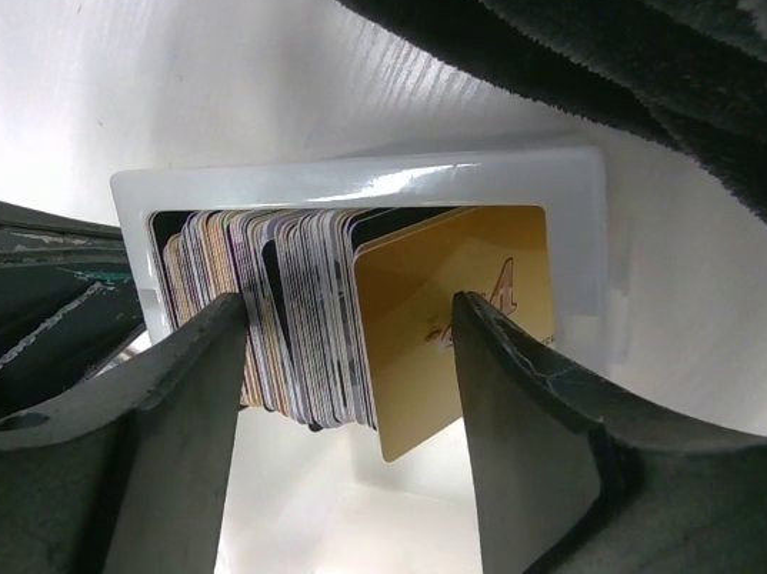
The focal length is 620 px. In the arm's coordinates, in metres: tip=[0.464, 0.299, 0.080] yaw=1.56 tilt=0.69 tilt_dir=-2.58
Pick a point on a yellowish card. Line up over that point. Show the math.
Yellowish card: at (477, 249)
Spot straight below the gripper: (348, 302)
Gap right in the picture ≈ 0.027 m
Gap up in the picture ≈ 0.012 m
Picture right, in the arm's axes = (cos(yaw), sin(yaw)) = (cos(1.56), sin(1.56)) = (0.011, 1.000)
Picture up, in the arm's axes = (-sin(yaw), cos(yaw)) = (-1.000, 0.011)
Move = gap right × picture right + gap up × picture up = 0.027 × (0.011, 1.000) + 0.012 × (-1.000, 0.011) = (-0.012, 0.027) m
Goal = tip + move = (0.464, 0.299) + (-0.012, 0.027) = (0.452, 0.326) m
Length of the move = √((-0.012)² + 0.027²) = 0.030 m
Lined up to begin with (within 0.02 m)? 0.030 ≥ 0.02, so no
